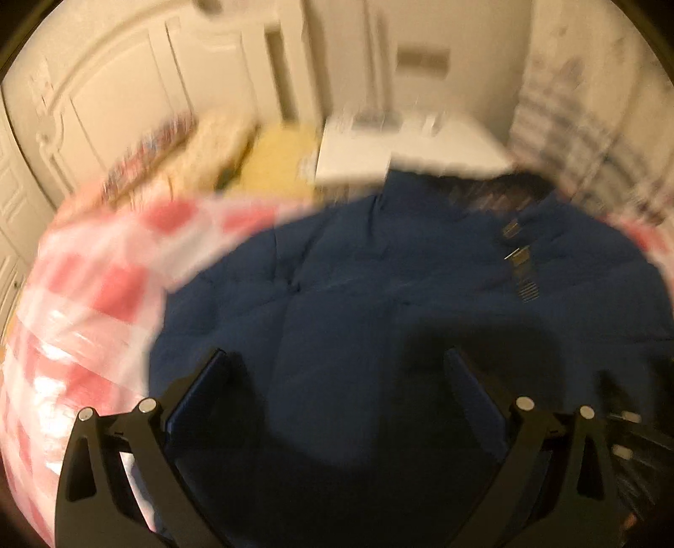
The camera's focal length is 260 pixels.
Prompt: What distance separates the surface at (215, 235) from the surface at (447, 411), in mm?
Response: approx 246 millimeters

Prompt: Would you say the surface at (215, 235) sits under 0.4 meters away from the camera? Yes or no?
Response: Yes

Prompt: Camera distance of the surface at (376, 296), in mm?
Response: It's about 144 millimeters away.

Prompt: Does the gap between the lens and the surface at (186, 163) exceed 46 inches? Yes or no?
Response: No

